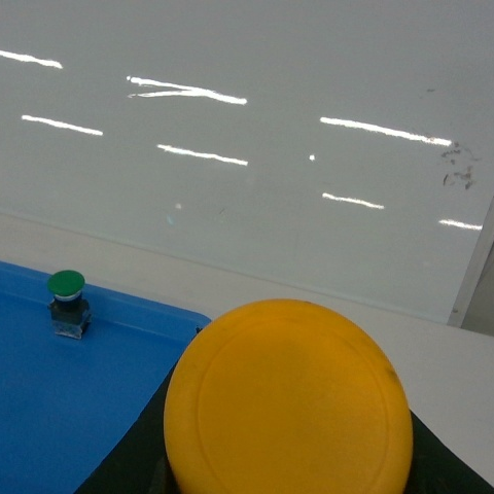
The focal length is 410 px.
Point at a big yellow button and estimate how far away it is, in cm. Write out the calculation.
Position in the image: (287, 402)
Opposite edges: (167, 396), (406, 396)
Size in the image = 406 - 167 = 239 px
Real size ≈ 4.1 cm
Distance from the camera = focal length * real size / size in the image = 410 * 4.1 / 239 = 7.0 cm
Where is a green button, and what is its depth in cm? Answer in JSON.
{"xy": [67, 285], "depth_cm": 43.2}
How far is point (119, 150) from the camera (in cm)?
60.9
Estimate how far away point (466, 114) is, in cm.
53.3
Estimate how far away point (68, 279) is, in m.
0.437
